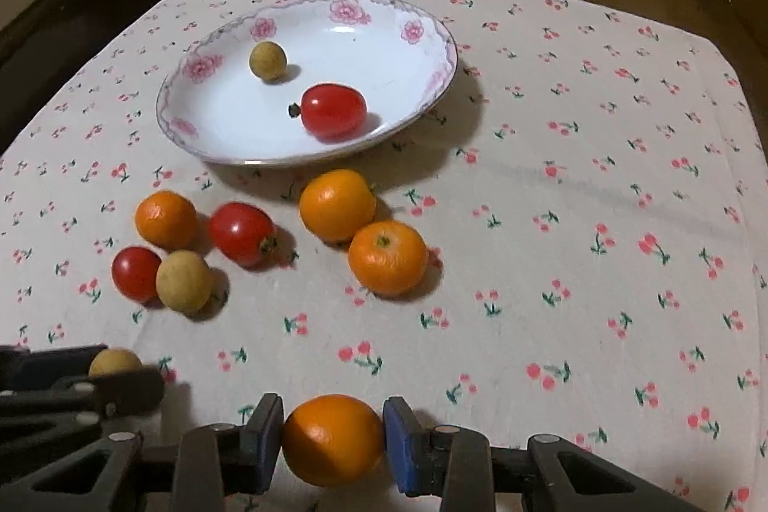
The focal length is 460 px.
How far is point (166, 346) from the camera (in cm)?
21.2
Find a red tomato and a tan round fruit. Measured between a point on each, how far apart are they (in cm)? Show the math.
Red tomato: pixel (242, 232), depth ≈ 20.7 cm
Tan round fruit: pixel (181, 276), depth ≈ 20.3 cm
Gap across the image ≈ 3.5 cm
Depth gap = 20.7 - 20.3 = 0.4 cm
Distance = √(gap across the image² + depth gap²) = √(3.5² + 0.4²) = 3.5 cm
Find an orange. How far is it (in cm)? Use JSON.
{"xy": [334, 434], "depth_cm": 12.8}
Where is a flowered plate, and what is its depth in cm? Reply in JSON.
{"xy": [379, 46], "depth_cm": 27.9}
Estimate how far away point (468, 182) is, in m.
0.223
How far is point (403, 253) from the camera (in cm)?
18.8
